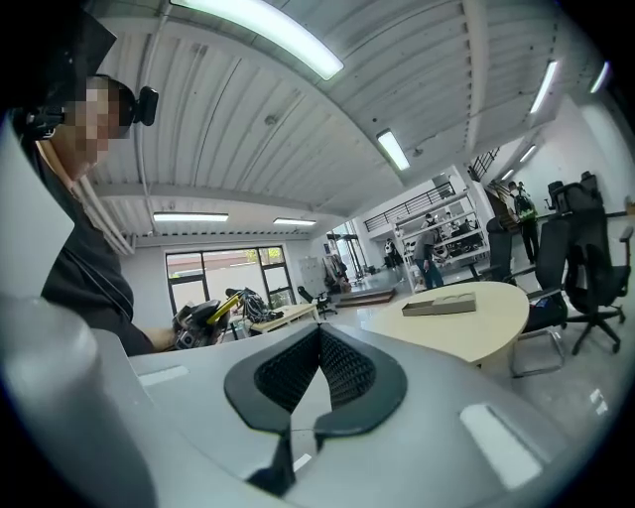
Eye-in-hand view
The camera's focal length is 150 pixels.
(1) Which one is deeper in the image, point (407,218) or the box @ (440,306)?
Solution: point (407,218)
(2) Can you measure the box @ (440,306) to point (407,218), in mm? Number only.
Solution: 3185
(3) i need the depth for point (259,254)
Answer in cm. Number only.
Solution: 467.3
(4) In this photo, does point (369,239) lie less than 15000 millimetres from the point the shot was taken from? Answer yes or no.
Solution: yes
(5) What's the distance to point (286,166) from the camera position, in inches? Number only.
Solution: 83.0
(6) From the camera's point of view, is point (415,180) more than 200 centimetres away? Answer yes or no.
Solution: yes
